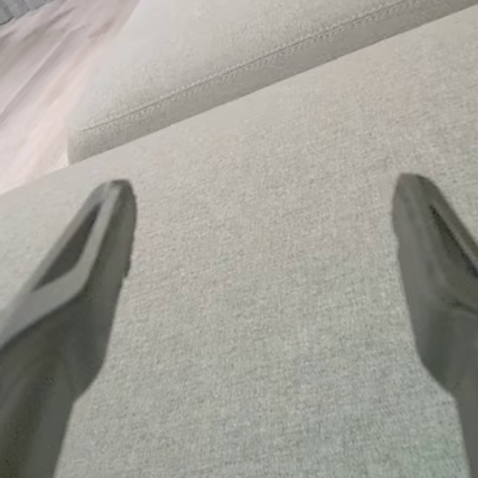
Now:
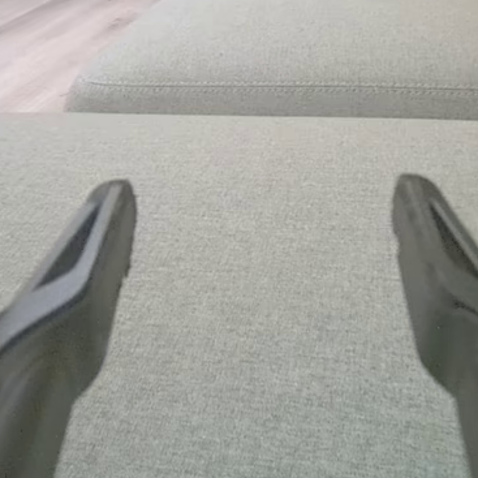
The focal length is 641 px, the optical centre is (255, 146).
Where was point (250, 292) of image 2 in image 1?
[248, 272]
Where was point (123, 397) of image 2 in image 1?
[156, 416]
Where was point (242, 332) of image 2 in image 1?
[249, 313]
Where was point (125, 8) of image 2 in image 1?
[110, 44]
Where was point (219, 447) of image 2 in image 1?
[250, 429]
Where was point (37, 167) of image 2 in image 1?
[40, 231]
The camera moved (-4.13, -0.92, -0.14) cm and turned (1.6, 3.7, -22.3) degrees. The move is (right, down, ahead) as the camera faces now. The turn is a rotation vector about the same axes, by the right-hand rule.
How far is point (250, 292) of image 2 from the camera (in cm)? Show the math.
Same point in image 1: (248, 272)
Lens distortion: small
Without the rotation = (248, 272) rotated by (-1.6, -3.7, 22.3) degrees = (156, 271)
Shift in x = 156 - 250 = -94 px
Pixels from centre = 156 - 255 = -99 px
Depth = (focal length * move right - pixels from centre * move ahead) / shift = (641 * (-4.13) - (-99) * (-0.14)) / (-94) = (-2647.33 - 13.86) / (-94) = -2661.19 / (-94) = 28.3 cm
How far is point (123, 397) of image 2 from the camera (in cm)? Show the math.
Same point in image 1: (156, 416)
Lens distortion: small
Without the rotation = (156, 416) rotated by (-1.6, -3.7, 22.3) degrees = (11, 374)
Shift in x = 11 - 123 = -112 px
Pixels from centre = 11 - 255 = -244 px
Depth = (focal length * move right - pixels from centre * move ahead) / shift = (641 * (-4.13) - (-244) * (-0.14)) / (-112) = (-2647.33 - 34.16) / (-112) = -2681.49 / (-112) = 23.9 cm
